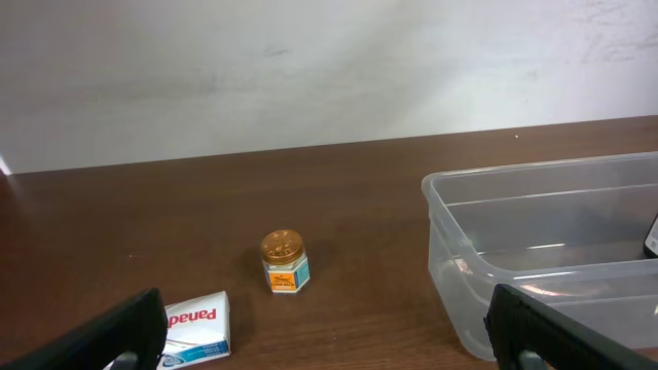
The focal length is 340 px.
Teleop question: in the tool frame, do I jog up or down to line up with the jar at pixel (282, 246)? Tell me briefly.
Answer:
Move the gripper down.
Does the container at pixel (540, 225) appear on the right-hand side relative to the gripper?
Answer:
yes
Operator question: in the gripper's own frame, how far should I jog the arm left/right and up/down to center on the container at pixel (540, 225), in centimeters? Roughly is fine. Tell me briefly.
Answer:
You'd move 21 centimetres to the right and 11 centimetres down.
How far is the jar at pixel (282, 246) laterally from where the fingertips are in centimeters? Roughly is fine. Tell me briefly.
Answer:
That's 4 centimetres to the left.
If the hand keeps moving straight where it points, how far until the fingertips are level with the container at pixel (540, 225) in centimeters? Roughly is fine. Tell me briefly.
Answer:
Approximately 20 centimetres.
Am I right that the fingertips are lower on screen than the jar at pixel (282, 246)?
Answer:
Yes.
